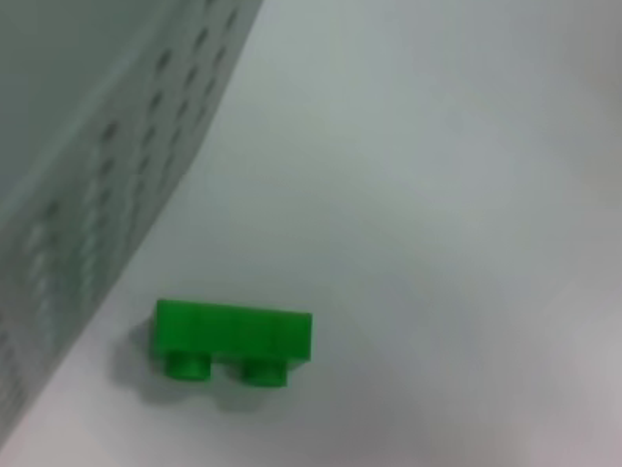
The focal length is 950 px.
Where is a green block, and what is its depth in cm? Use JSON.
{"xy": [263, 341], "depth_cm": 18.8}
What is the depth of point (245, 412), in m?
0.198
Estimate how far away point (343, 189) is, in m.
0.219
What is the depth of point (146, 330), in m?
0.201
